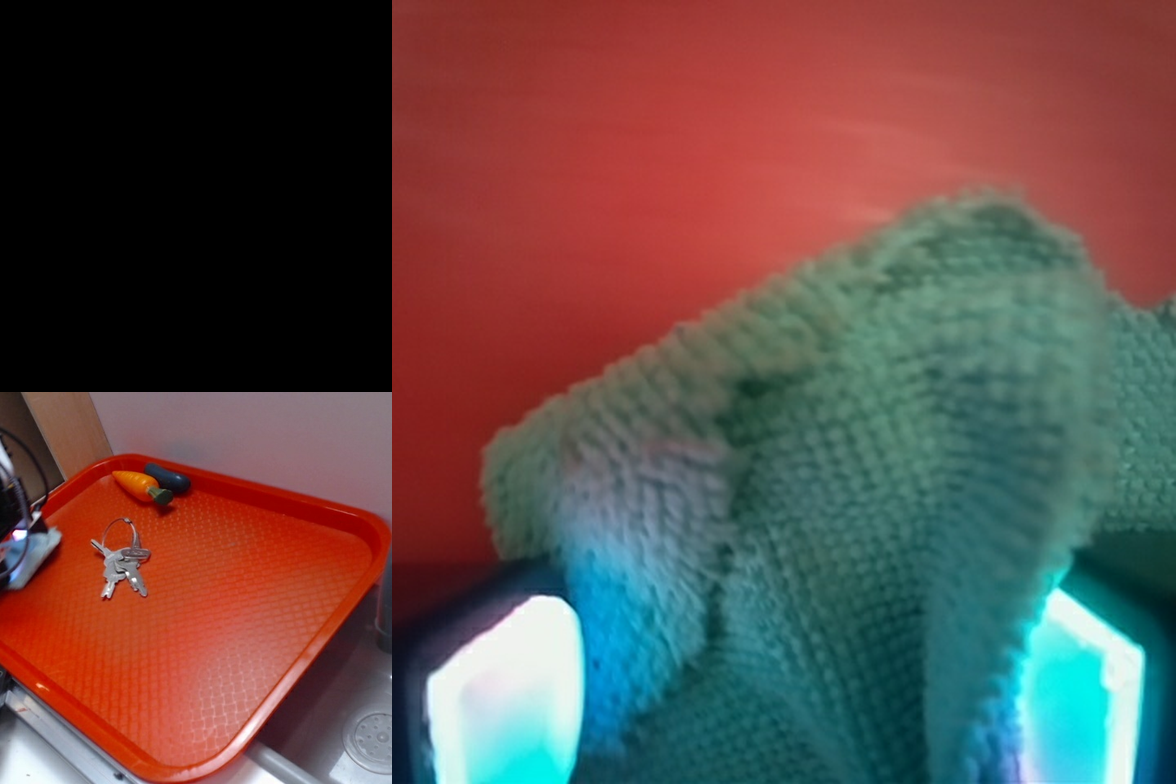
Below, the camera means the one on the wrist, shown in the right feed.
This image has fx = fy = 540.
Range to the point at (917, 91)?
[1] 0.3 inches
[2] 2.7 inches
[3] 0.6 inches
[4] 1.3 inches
2
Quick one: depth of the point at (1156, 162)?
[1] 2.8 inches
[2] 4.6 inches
1
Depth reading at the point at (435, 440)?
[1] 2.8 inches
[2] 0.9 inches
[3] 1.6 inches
1
